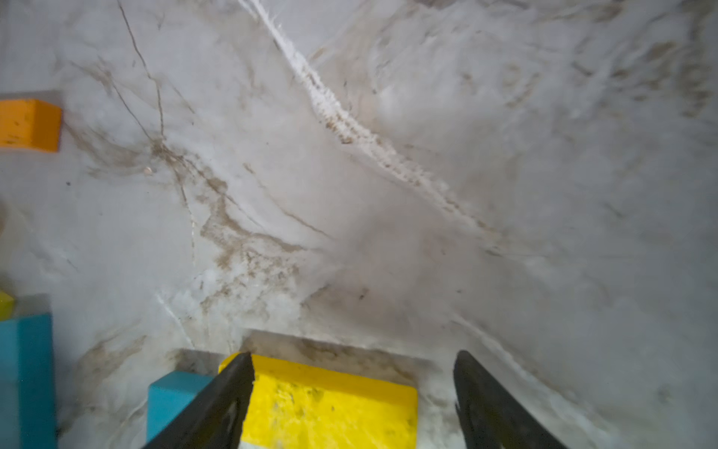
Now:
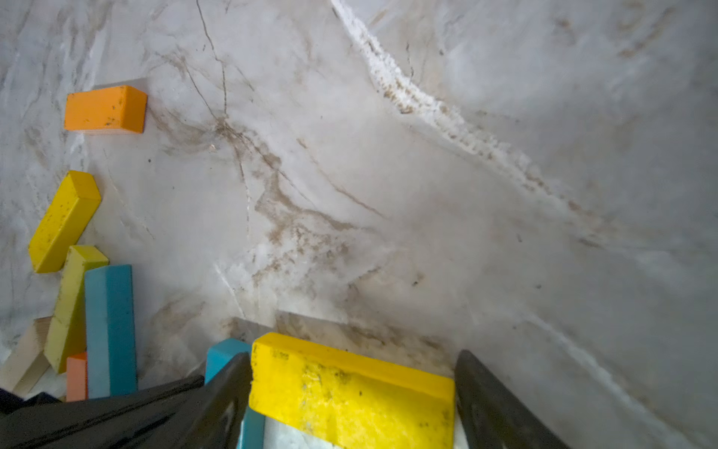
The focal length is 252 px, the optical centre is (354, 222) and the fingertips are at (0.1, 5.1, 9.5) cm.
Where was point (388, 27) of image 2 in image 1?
[327, 64]
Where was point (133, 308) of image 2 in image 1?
[52, 353]
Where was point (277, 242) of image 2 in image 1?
[226, 267]
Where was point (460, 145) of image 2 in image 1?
[393, 173]
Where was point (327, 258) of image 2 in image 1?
[279, 279]
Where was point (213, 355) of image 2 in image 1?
[155, 393]
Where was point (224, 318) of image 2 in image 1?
[170, 351]
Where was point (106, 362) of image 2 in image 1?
[15, 430]
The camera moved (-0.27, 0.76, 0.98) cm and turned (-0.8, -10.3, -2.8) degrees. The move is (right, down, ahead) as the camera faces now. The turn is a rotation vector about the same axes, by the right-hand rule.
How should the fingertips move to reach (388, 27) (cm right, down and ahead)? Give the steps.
In image 1: (327, 64)
Lens distortion: small
Without the rotation = (327, 64) rotated by (0.8, 10.3, 2.8) degrees = (380, 59)
Parallax in y = 59 - 27 = 32 px
Pixels from centre = 59 - 222 = -163 px
Depth = (focal length · move down - pixels from centre · move ahead) / parallax = (252 · 0.76 - (-163) · 0.98) / 32 = (191.52 - (-159.74)) / 32 = 351.26 / 32 = 11.0 cm
Right of the camera ≈ 1.5 cm
Down from the camera ≈ -8.0 cm
From the fingertips = (right, down, depth) - fingertips = (1.5, -8.0, 11.0) - (0.1, 5.1, 9.5) = (1.4, -13.1, 1.5) cm
If I closed now, would that point be between the fingertips? no
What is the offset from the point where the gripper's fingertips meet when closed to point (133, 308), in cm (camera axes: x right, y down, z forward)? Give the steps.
In image 1: (52, 353)
Lens distortion: small
Without the rotation = (52, 353) rotated by (0.8, 10.3, 2.8) degrees = (140, 316)
Parallax in y = 316 - 308 = 8 px, too small to triangulate
Depth by eye ≈ 18.3 cm
Right of the camera ≈ -16.1 cm
Down from the camera ≈ 5.8 cm
From the fingertips = (right, down, depth) - fingertips = (-16.1, 5.8, 18.3) - (0.1, 5.1, 9.5) = (-16.2, 0.7, 8.8) cm
If I closed now, would that point be between the fingertips? no
